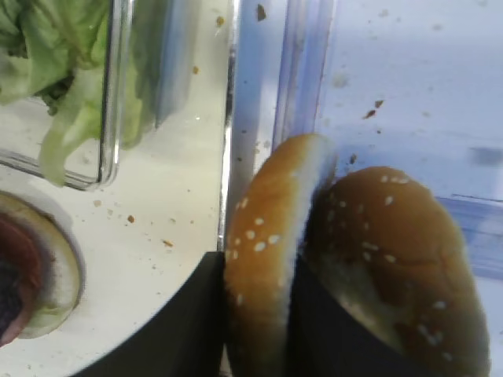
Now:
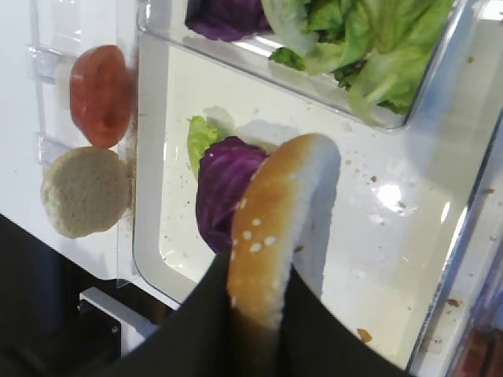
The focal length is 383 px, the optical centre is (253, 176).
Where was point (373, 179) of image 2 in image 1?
[130, 219]
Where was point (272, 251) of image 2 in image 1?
moved
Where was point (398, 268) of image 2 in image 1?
hidden
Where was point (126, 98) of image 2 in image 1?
out of view
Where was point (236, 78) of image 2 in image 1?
out of view
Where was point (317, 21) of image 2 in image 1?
out of view
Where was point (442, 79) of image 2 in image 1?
[171, 96]
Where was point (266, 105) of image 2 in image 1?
out of view
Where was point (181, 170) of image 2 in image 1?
out of view
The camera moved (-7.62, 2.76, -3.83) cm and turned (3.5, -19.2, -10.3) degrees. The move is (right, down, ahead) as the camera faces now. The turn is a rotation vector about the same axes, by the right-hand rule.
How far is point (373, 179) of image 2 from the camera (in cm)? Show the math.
Match in image 1: (130, 219)
Lens distortion: small
Without the rotation = (130, 219) rotated by (-3.5, 19.2, 10.3) degrees = (254, 230)
Parallax in x = 254 - 373 = -119 px
Pixels from centre = 254 - 253 = 1 px
Depth = (focal length * move right - pixels from centre * move ahead) / parallax = (383 * (-7.62) - 1 * (-3.83)) / (-119) = (-2918.46 - (-3.83)) / (-119) = -2914.63 / (-119) = 24.5 cm
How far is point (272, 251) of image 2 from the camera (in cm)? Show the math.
Match in image 1: it moved, so can't triangulate
Estimated depth: about 8.4 cm
